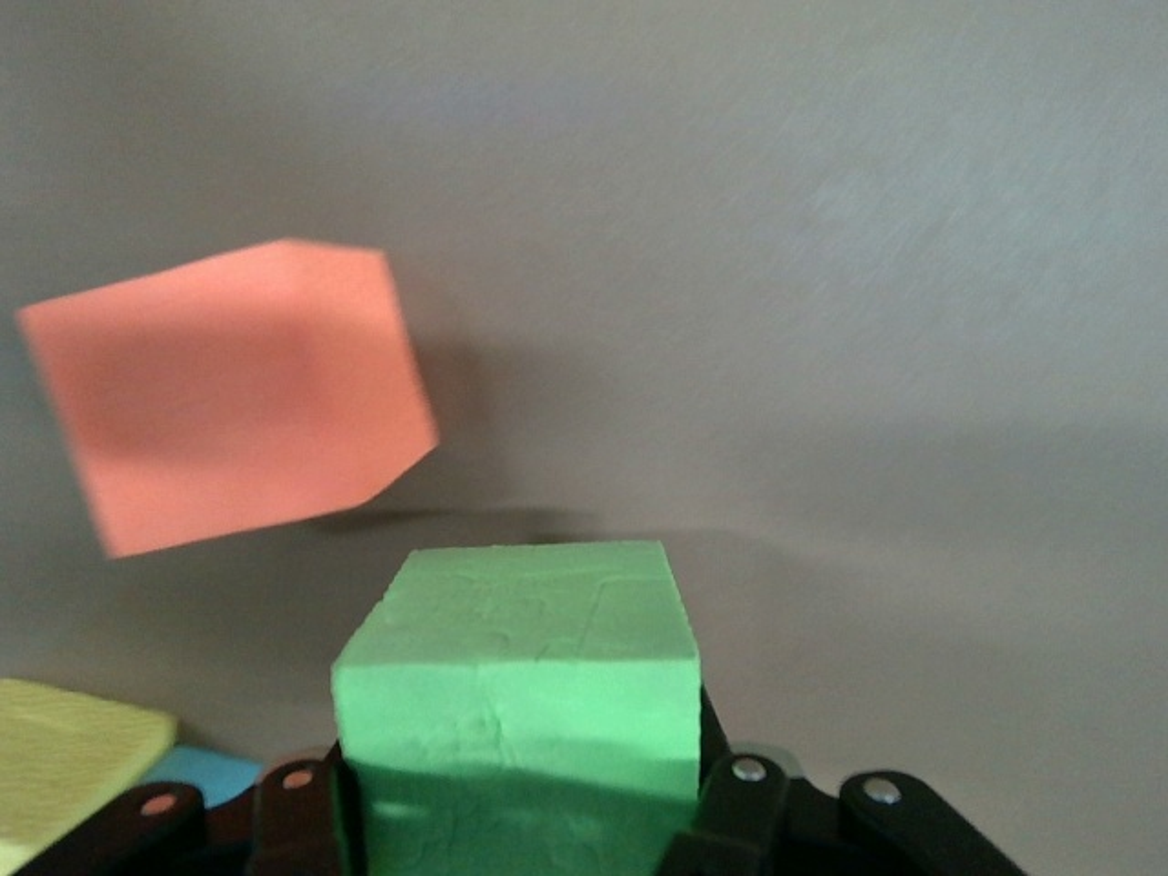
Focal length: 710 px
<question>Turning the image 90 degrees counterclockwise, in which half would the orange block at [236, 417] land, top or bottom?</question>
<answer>bottom</answer>
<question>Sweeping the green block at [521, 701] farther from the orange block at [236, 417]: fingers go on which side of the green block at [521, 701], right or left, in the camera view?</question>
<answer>left</answer>
